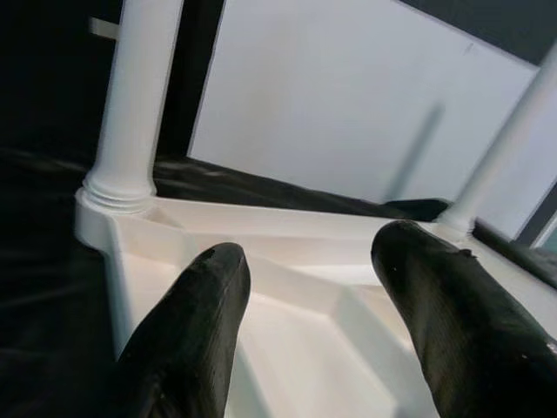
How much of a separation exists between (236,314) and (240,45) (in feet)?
1.677

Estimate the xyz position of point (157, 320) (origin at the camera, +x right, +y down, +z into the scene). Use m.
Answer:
(-0.023, 0.021, 0.064)

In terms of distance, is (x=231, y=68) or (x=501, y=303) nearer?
(x=501, y=303)

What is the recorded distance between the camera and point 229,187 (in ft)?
1.846

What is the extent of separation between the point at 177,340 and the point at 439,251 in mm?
58

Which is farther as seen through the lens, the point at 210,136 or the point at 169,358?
the point at 210,136

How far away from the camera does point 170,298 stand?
2.73 inches

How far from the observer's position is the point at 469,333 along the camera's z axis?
0.201 feet

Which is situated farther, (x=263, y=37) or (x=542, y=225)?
(x=542, y=225)

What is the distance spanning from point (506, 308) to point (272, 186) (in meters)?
0.533

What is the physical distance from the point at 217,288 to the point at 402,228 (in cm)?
5.2

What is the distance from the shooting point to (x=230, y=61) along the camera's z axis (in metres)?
0.524

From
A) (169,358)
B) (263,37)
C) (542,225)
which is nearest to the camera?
(169,358)

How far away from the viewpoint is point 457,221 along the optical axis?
1.908ft

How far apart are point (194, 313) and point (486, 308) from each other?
0.052 meters

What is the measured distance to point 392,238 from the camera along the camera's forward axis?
0.094 meters

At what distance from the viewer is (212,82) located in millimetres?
528

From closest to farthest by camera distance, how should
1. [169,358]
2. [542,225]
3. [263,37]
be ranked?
[169,358]
[263,37]
[542,225]

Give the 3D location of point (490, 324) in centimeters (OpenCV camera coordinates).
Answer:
(3.5, 2.0, 5.9)

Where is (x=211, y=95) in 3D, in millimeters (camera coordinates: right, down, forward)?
(-107, -171, 535)

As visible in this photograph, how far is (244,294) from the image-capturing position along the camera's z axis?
94 mm

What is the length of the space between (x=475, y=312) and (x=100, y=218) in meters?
0.294

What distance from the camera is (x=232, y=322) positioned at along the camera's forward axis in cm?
8.2
